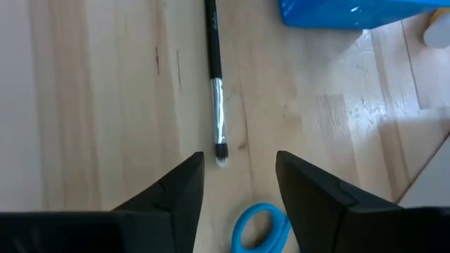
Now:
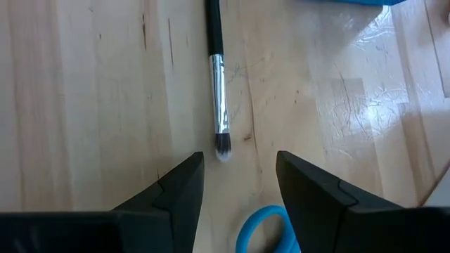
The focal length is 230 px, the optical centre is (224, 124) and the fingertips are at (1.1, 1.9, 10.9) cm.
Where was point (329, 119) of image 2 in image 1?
[313, 129]
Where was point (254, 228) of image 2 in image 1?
[246, 221]
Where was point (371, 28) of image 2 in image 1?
[352, 49]
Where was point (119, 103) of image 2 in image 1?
[137, 118]
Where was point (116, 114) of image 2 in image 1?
[135, 127]
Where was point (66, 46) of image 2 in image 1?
[95, 72]
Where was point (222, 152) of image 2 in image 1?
[221, 159]
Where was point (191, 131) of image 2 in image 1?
[195, 142]
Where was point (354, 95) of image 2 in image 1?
[336, 109]
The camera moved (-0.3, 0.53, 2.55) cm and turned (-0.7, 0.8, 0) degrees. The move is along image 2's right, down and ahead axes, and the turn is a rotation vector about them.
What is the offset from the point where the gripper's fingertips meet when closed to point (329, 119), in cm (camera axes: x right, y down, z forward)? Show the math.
Same point in image 1: (313, 129)
Lens distortion: small
Corrected for the turn = (313, 129) rotated by (0.7, -0.8, 0) degrees = (309, 126)
Parallax in x = 309 - 329 = -20 px
Pixels from centre = 309 - 224 = 85 px
Depth = (focal length × move right - pixels from centre × move ahead) / parallax = (230 × (-0.3) - 85 × 2.55) / (-20) = (-69 - 216.75) / (-20) = -285.75 / (-20) = 14.3 cm
Right of the camera = (x - centre x) × depth / focal length = (329 - 224) × 14.3 / 230 = 6.5 cm
Down from the camera = (y - centre y) × depth / focal length = (119 - 124) × 14.3 / 230 = -0.3 cm
From the fingertips = (right, down, depth) - fingertips = (6.5, -0.3, 14.3) - (1.1, 1.9, 10.9) = (5.4, -2.2, 3.4) cm
If I closed now, would that point be between the fingertips? no
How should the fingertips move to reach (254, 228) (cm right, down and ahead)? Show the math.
Same point in image 1: (246, 221)
Lens distortion: small
Corrected for the turn = (246, 221) rotated by (0.7, -0.8, 0) degrees = (243, 218)
Parallax in x = 243 - 254 = -11 px
Pixels from centre = 243 - 224 = 19 px
Depth = (focal length × move right - pixels from centre × move ahead) / parallax = (230 × (-0.3) - 19 × 2.55) / (-11) = (-69 - 48.45) / (-11) = -117.45 / (-11) = 10.7 cm
Right of the camera = (x - centre x) × depth / focal length = (254 - 224) × 10.7 / 230 = 1.4 cm
Down from the camera = (y - centre y) × depth / focal length = (228 - 124) × 10.7 / 230 = 4.8 cm
From the fingertips = (right, down, depth) - fingertips = (1.4, 4.8, 10.7) - (1.1, 1.9, 10.9) = (0.3, 2.9, -0.2) cm
If I closed now, would that point be between the fingertips? no
